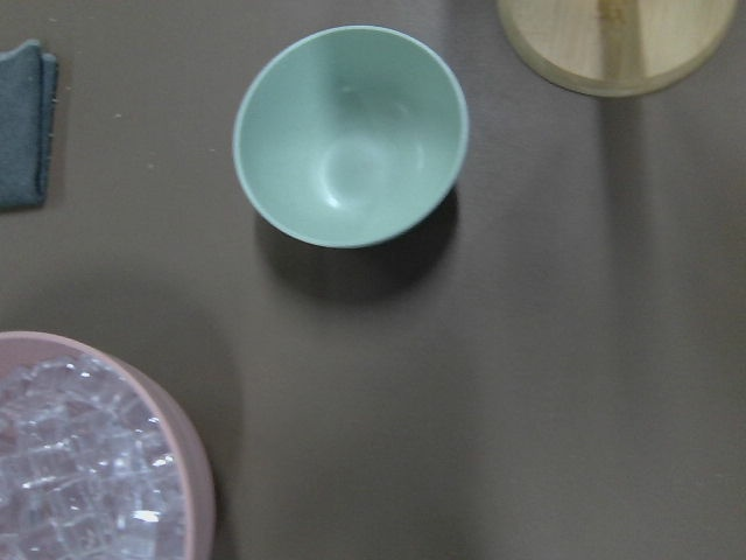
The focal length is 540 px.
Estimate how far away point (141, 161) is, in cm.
38.8
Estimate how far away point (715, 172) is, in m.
0.331
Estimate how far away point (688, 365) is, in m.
0.314
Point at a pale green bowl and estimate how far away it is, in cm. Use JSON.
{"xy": [351, 133], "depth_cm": 36.3}
